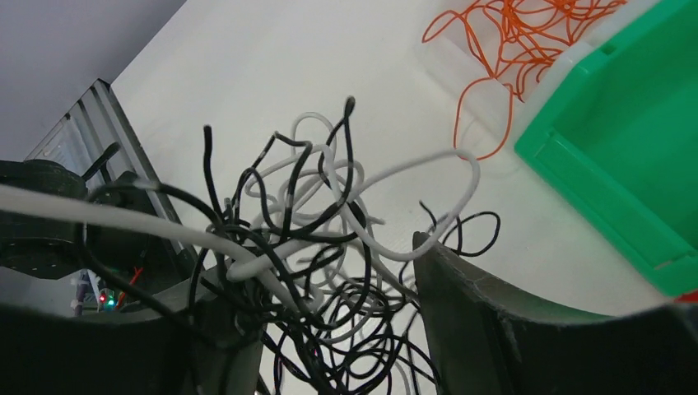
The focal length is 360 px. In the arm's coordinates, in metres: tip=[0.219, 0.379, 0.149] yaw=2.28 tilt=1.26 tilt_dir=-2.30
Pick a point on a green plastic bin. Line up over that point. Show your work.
Green plastic bin: pixel (607, 143)
Spot straight below the gripper: (414, 278)
Error right in the picture: about 0.141 m
Error up in the picture: about 0.085 m
Picture right, in the arm's axes = (cos(yaw), sin(yaw)) = (cos(2.28), sin(2.28)) = (-0.651, 0.759)
Picture up, in the arm's axes = (-sin(yaw), cos(yaw)) = (-0.759, -0.651)
Move = error right * picture right + error up * picture up = 0.141 * (-0.651, 0.759) + 0.085 * (-0.759, -0.651) = (-0.156, 0.052) m
Target = tip + move = (0.219, 0.379) + (-0.156, 0.052) = (0.063, 0.431) m
Length of the move = sqrt((-0.156)^2 + 0.052^2) = 0.164 m
Lined up before the move (within 0.02 m)? 0.164 >= 0.02, so no
